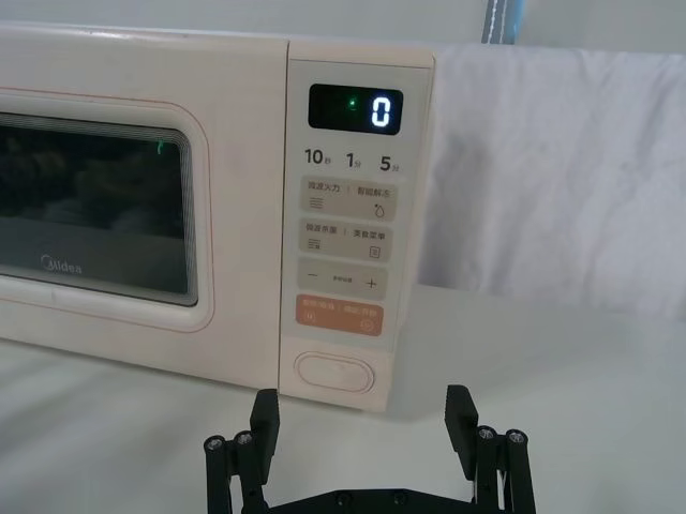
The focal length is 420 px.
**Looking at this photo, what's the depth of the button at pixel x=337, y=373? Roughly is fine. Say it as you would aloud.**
twenty-nine centimetres

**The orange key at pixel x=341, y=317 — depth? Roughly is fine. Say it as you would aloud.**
twenty-eight centimetres

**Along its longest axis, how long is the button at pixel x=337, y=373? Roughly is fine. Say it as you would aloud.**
six centimetres

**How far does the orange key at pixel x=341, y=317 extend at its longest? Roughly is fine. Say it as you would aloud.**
six centimetres

